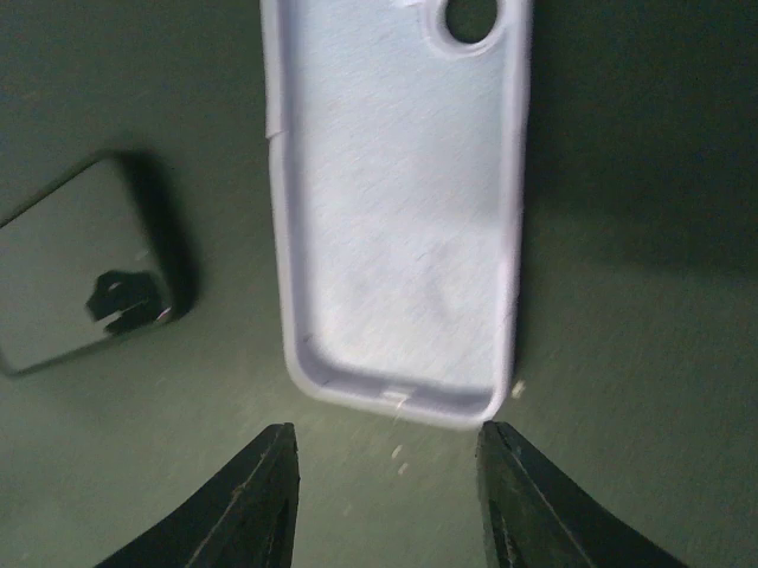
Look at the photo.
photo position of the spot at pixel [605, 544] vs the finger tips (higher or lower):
lower
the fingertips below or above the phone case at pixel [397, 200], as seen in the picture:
below
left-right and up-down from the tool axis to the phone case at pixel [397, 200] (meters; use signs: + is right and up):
[0.003, 0.032]
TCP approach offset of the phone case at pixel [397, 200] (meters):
0.070
